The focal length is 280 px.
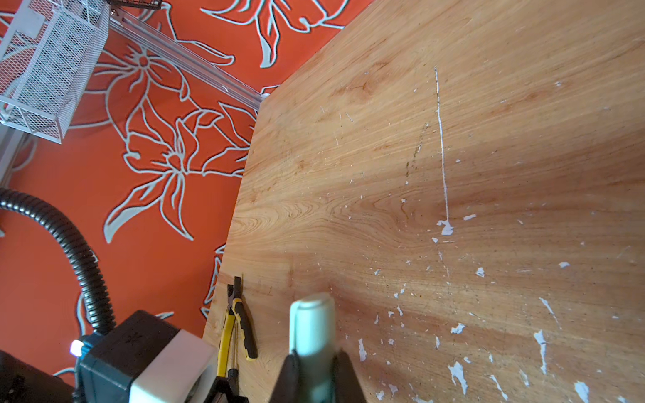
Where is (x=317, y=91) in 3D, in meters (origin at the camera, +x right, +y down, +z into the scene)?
(-0.010, -0.194, 0.530)

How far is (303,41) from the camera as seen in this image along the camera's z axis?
0.612m

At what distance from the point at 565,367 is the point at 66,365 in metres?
0.752

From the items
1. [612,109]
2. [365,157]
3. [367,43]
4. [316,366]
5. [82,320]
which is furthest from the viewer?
[82,320]

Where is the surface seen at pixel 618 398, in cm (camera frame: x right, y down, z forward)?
(15.5, 9.7, 14.7)

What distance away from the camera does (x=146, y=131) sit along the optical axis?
652 mm

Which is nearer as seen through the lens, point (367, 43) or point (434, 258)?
point (434, 258)

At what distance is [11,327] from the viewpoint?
48.1 cm

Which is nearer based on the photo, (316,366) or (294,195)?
(316,366)

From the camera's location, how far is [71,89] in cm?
47.5

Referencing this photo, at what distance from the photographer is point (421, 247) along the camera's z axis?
0.863 ft

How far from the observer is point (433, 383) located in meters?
0.219

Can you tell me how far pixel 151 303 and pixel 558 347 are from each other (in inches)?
27.62

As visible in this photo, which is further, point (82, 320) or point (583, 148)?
point (82, 320)

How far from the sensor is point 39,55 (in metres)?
0.462

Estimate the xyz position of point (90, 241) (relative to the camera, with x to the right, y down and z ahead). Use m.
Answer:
(-0.477, 0.078, 0.564)

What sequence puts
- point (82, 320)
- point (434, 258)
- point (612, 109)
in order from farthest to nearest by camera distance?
point (82, 320) → point (434, 258) → point (612, 109)

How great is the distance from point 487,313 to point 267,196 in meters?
0.441

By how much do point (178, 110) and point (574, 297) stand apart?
0.786 m

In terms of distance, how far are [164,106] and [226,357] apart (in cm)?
55.8

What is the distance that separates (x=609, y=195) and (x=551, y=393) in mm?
117

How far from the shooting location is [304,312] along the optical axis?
86mm

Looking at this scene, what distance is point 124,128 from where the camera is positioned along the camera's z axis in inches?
24.62
